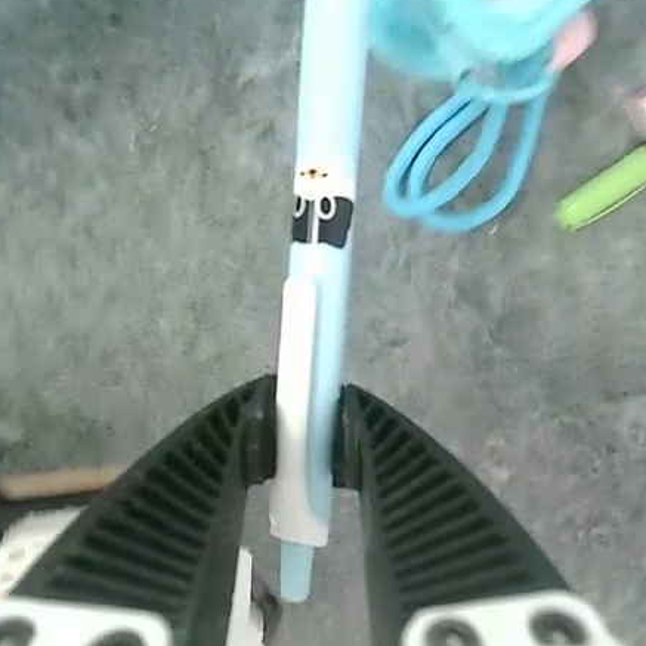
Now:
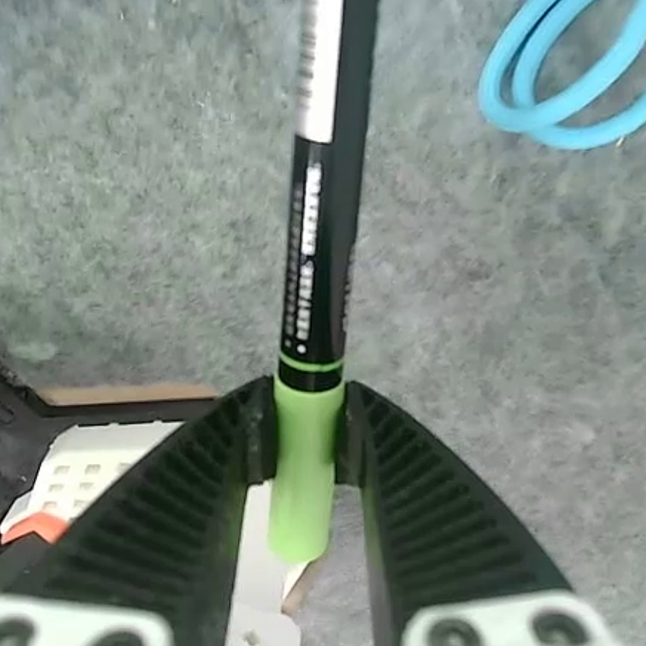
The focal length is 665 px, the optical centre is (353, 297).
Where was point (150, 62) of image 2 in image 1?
[128, 178]
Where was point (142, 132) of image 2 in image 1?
[118, 232]
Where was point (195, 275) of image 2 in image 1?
[159, 353]
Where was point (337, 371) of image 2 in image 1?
moved
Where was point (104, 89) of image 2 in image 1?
[88, 199]
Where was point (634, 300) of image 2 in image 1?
[522, 358]
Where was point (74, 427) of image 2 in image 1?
[29, 514]
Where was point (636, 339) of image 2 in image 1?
[529, 390]
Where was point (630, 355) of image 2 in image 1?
[528, 403]
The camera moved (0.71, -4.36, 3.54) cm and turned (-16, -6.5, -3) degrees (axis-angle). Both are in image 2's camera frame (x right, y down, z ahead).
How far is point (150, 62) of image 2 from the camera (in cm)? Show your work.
Match in image 1: (128, 178)
Lens distortion: small
Corrected for the turn = (128, 178) rotated by (16, 6.5, 3) degrees = (204, -33)
Shift in y = -33 - 62 = -95 px
Pixels from centre = -33 - 297 = -330 px
Depth = (focal length * move down - pixels from centre * move ahead) / shift = (665 * (-4.36) - (-330) * 3.54) / (-95) = (-2899.4 - (-1168.2)) / (-95) = -1731.2 / (-95) = 18.2 cm
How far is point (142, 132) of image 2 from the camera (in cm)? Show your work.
Match in image 1: (118, 232)
Lens distortion: small
Corrected for the turn = (118, 232) rotated by (16, 6.5, 3) degrees = (196, 28)
Shift in y = 28 - 132 = -104 px
Pixels from centre = 28 - 297 = -269 px
Depth = (focal length * move down - pixels from centre * move ahead) / shift = (665 * (-4.36) - (-269) * 3.54) / (-104) = (-2899.4 - (-952.26)) / (-104) = -1947.14 / (-104) = 18.7 cm
